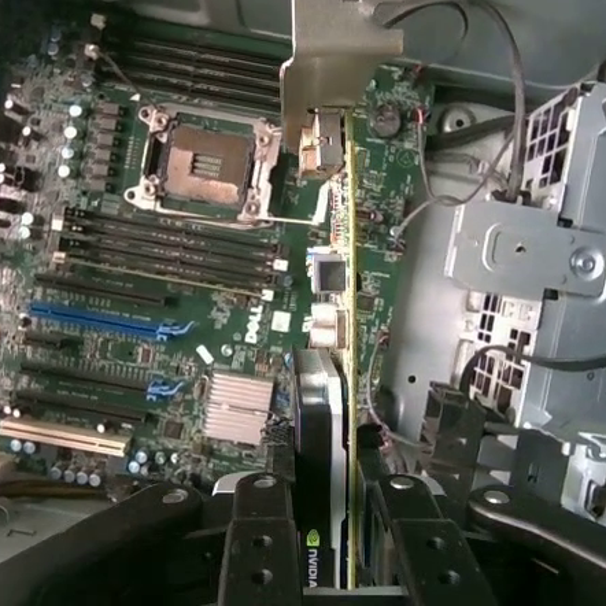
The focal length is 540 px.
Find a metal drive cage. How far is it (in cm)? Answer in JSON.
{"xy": [569, 250], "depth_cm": 29.0}
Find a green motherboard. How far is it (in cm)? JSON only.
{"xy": [130, 263], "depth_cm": 36.7}
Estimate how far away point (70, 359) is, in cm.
37.1
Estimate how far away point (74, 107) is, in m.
0.359
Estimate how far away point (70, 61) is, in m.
0.364
